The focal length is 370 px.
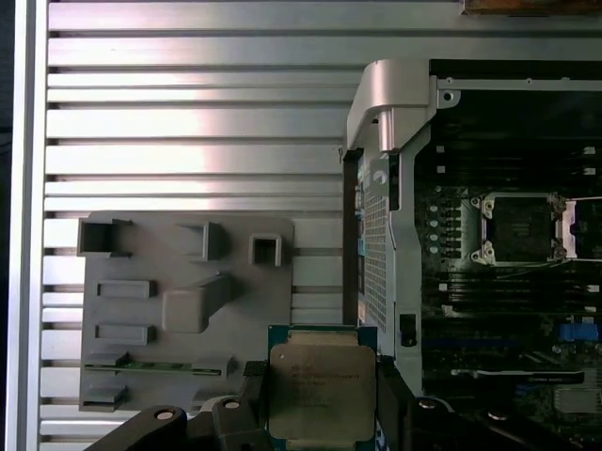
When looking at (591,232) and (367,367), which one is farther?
(591,232)

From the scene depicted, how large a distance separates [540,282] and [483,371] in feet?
0.417

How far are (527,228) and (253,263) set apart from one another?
275 millimetres

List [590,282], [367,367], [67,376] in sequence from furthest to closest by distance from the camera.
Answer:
[67,376] → [590,282] → [367,367]

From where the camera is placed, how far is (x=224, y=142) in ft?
1.323

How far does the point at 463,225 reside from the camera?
0.375 metres

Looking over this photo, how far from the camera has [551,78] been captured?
0.753ft

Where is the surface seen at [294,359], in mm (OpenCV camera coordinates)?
(-2, 52, 150)

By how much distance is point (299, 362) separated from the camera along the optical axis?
5.91 inches

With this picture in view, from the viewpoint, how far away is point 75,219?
40.2cm

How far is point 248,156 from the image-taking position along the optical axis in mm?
402

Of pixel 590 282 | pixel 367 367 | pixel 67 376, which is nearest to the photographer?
pixel 367 367

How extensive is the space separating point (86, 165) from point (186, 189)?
11.4 centimetres

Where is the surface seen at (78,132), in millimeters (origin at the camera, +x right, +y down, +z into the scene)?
(-241, -107, 404)

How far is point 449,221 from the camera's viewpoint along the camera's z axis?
1.224 feet

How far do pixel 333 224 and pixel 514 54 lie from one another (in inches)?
10.75

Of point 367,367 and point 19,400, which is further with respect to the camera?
point 19,400

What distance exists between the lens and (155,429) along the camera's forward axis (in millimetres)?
94

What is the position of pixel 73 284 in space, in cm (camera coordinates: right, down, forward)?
(-24.3, 5.9, 40.0)

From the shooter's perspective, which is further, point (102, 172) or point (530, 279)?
point (102, 172)

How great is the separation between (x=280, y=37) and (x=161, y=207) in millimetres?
227

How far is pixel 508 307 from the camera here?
371 millimetres

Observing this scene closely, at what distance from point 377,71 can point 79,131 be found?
336 millimetres
